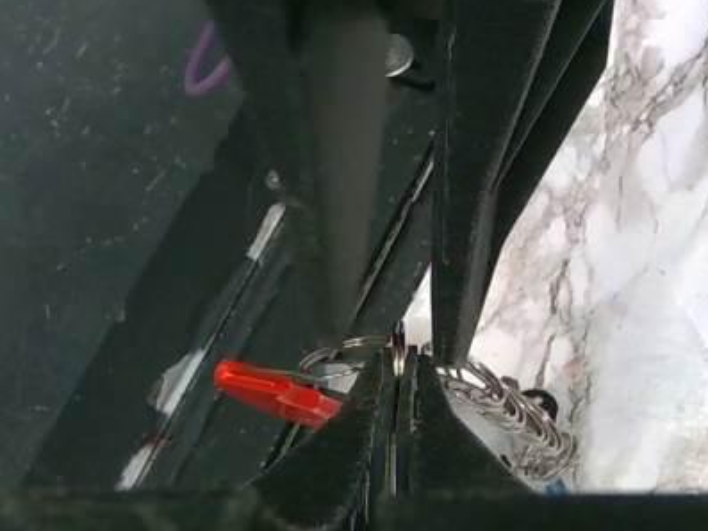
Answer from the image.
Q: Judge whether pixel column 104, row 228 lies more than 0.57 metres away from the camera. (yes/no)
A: no
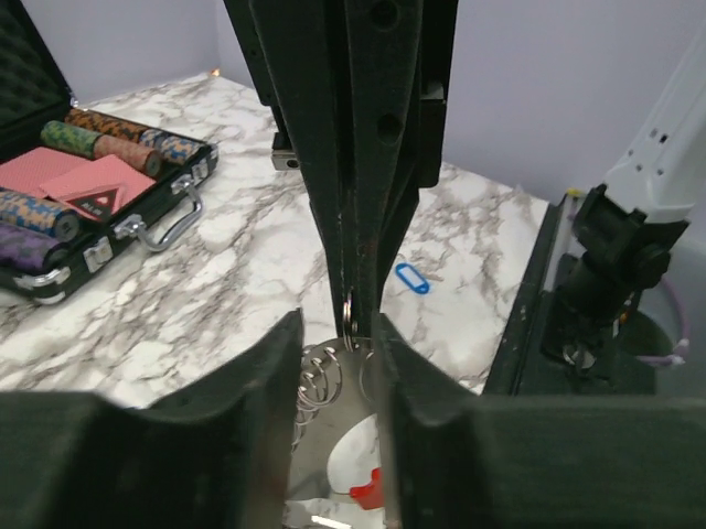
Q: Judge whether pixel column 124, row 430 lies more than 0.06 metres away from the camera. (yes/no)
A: no
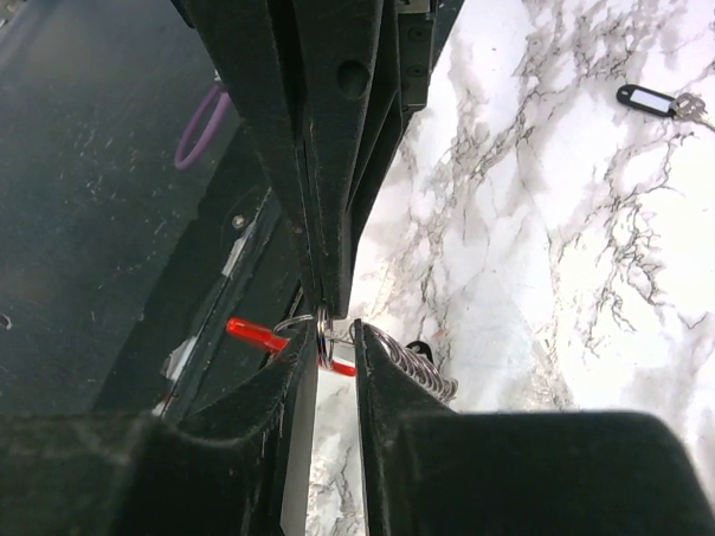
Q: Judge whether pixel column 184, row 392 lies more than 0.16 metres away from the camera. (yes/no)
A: yes
